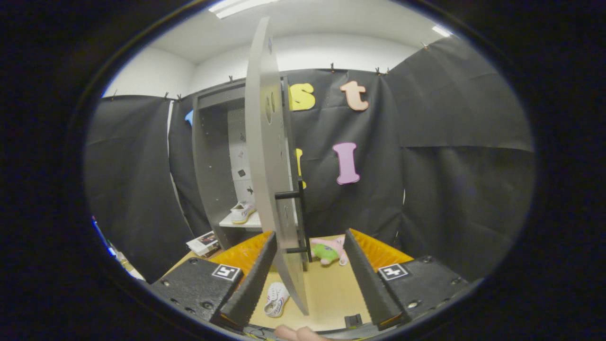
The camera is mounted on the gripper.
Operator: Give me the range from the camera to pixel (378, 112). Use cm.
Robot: about 89.4 cm
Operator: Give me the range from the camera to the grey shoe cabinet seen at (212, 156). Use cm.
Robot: about 57.9 cm
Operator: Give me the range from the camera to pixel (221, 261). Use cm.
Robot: about 8.2 cm
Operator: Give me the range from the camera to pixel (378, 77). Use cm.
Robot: about 82.4 cm
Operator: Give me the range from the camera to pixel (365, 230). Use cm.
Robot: about 103.6 cm
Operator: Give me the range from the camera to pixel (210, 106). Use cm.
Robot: about 44.1 cm
